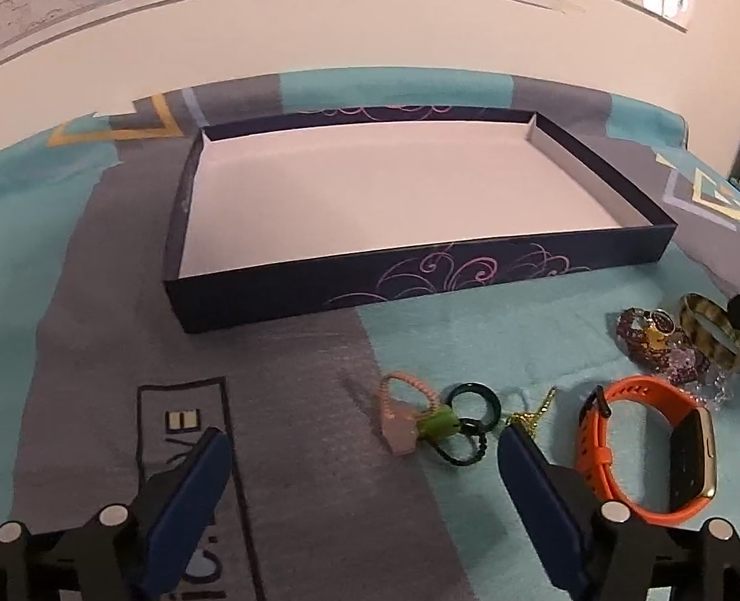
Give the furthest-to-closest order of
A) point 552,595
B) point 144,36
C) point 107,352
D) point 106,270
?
1. point 144,36
2. point 106,270
3. point 107,352
4. point 552,595

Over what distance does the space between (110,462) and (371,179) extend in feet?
0.740

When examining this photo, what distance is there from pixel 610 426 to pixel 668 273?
0.143m

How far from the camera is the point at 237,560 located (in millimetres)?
104

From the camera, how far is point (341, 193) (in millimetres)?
253

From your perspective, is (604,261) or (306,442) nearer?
(306,442)

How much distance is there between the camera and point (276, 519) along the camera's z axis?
0.116 m

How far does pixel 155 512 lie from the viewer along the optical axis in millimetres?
66

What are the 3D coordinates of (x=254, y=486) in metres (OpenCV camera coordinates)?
(-0.039, 0.063, 0.124)

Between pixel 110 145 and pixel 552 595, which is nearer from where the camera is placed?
pixel 552 595

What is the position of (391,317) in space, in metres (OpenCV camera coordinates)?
(0.010, 0.007, 0.183)

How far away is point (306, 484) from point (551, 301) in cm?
14.7

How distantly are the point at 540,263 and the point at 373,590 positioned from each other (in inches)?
6.66

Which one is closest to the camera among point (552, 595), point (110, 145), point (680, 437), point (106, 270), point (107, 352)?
point (552, 595)

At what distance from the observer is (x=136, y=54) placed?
28.4cm

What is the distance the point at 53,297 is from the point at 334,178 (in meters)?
0.194

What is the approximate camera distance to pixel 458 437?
0.141 metres

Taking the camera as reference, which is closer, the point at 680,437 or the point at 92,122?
the point at 680,437

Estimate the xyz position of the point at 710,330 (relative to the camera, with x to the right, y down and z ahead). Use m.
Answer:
(0.210, 0.015, 0.185)

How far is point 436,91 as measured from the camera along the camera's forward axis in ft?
1.242

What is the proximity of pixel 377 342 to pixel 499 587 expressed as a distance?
10.9 cm

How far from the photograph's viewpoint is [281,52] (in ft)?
1.086

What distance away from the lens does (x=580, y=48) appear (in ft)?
1.271
